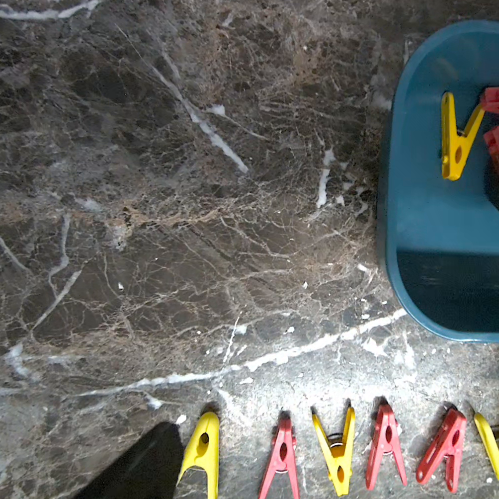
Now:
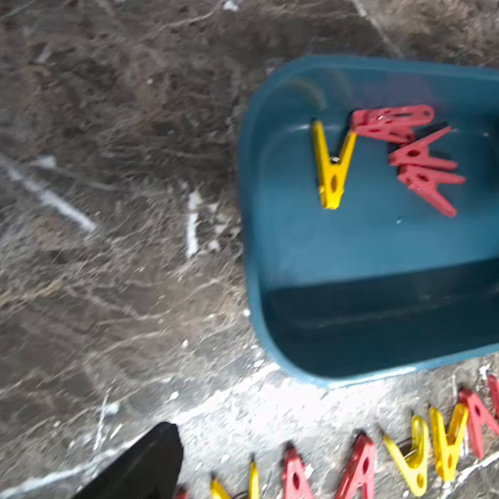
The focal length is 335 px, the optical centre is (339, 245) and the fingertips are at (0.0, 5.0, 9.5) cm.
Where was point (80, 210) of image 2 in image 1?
[238, 154]
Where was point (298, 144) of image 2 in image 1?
[428, 114]
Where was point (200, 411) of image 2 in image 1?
[310, 348]
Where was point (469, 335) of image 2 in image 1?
out of view
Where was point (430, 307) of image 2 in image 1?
out of view
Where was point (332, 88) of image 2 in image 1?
[471, 60]
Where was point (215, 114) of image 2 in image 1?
[355, 81]
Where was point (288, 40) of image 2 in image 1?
[428, 16]
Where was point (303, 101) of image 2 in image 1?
[445, 70]
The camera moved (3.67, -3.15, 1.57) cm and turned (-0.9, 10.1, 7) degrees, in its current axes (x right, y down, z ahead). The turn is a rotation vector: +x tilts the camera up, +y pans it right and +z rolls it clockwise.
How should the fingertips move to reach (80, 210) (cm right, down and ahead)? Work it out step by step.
Same point in image 1: (238, 154)
Lens distortion: small
Without the rotation = (238, 154) rotated by (0.9, -10.1, -7) degrees = (157, 159)
Shift in x = 157 - 80 = 77 px
Pixels from centre = 157 - 339 = -182 px
Depth = (focal length * move right - pixels from centre * move ahead) / shift = (335 * 3.67 - (-182) * 1.57) / 77 = (1229.45 - (-285.74)) / 77 = 1515.19 / 77 = 19.7 cm
Right of the camera ≈ -15.2 cm
Down from the camera ≈ -1.9 cm
Offset = (right, down, depth) - fingertips = (-15.2, -1.9, 19.7) - (0.0, 5.0, 9.5) = (-15.2, -6.9, 10.2) cm
Between the fingers? no
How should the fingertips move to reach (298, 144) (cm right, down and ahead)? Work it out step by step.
Same point in image 1: (428, 114)
Lens distortion: small
Without the rotation = (428, 114) rotated by (0.9, -10.1, -7) degrees = (351, 105)
Shift in x = 351 - 298 = 53 px
Pixels from centre = 351 - 339 = 12 px
Depth = (focal length * move right - pixels from centre * move ahead) / shift = (335 * 3.67 - 12 * 1.57) / 53 = (1229.45 - 18.84) / 53 = 1210.61 / 53 = 22.8 cm
Right of the camera ≈ -2.8 cm
Down from the camera ≈ -6.4 cm
Offset = (right, down, depth) - fingertips = (-2.8, -6.4, 22.8) - (0.0, 5.0, 9.5) = (-2.8, -11.4, 13.3) cm
Between the fingers? no
